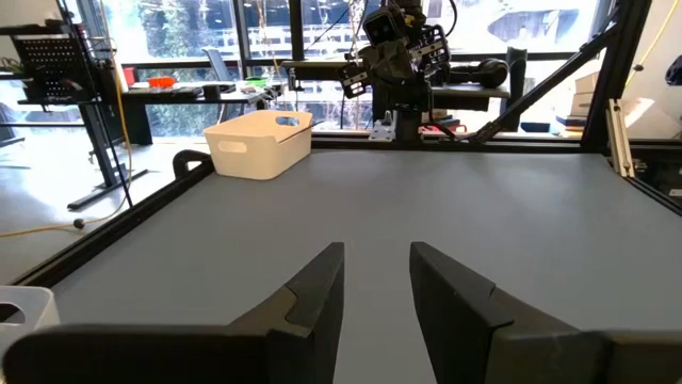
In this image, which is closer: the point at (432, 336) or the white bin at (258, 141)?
the point at (432, 336)
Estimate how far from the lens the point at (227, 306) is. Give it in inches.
12.4 inches
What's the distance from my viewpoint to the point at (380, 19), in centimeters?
53.5 centimeters
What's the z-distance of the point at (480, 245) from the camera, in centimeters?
39.8 centimeters
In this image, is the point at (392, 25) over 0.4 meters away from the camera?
yes
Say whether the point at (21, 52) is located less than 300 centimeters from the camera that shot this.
yes
